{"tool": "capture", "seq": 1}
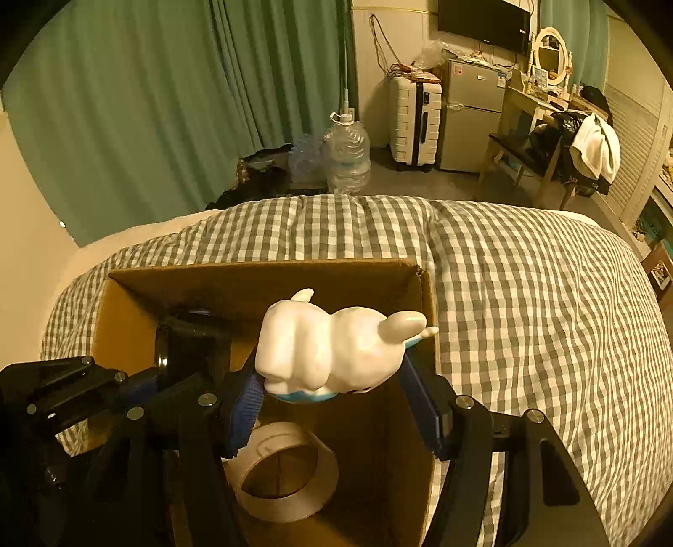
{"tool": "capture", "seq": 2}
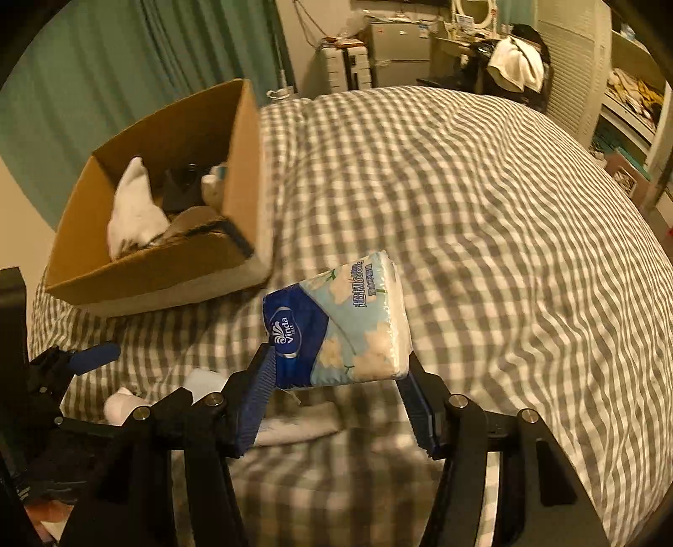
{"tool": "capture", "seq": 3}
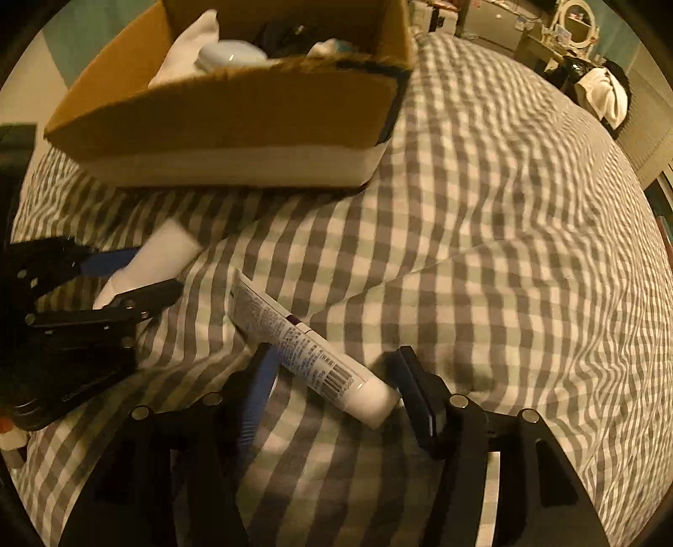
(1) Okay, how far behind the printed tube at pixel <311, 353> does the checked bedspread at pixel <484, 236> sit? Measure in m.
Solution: 0.047
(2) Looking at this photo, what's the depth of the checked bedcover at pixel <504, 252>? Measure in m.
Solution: 0.140
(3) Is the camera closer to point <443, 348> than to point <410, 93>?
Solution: Yep.
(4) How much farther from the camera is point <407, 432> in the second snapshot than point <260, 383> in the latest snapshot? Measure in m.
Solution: 0.032
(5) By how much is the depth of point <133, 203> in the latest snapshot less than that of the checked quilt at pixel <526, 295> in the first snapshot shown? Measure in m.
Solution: 0.056
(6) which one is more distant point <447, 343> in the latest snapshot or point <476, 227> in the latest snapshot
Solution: point <476, 227> in the latest snapshot
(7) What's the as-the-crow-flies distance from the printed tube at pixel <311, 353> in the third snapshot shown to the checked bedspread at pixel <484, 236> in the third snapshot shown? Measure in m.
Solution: 0.135
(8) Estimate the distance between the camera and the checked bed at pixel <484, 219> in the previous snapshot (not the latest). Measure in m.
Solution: 0.206
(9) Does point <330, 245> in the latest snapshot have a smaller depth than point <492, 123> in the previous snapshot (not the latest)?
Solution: Yep.
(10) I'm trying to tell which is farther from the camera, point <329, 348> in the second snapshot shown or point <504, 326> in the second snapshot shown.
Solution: point <504, 326> in the second snapshot shown
